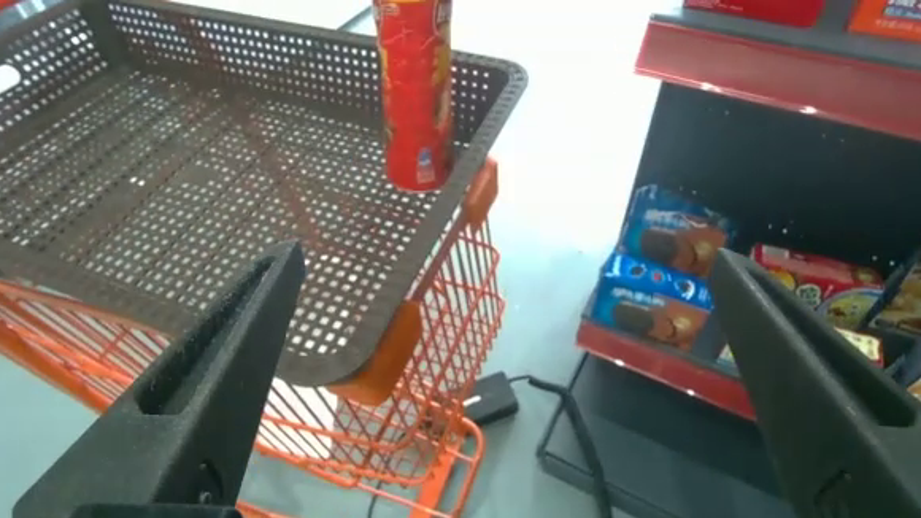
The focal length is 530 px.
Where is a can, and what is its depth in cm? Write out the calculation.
Pixel: (429, 145)
Edges: (383, 95), (449, 94)
Span in pixels = √((449 − 383)² + (95 − 94)²) = 66 px
Actual span ≈ 5.1 cm
Distance = focal length × actual span ÷ span in pixels = 530 × 5.1 ÷ 66 = 41.0 cm
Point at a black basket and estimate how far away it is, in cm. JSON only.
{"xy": [175, 148], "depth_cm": 52.7}
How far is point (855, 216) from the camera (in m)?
0.634
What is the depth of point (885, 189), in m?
0.608
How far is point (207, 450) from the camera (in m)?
0.081
